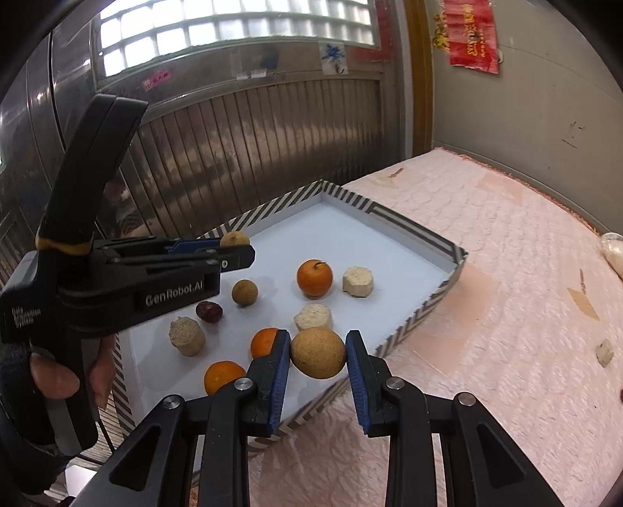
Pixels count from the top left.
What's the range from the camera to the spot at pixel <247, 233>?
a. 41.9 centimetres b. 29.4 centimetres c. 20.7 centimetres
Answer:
b.
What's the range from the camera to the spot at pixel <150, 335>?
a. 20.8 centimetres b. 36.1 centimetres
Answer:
a.
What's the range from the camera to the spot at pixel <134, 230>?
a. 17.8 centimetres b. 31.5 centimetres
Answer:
b.
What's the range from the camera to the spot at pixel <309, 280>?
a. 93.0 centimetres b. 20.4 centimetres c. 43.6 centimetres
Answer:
b.
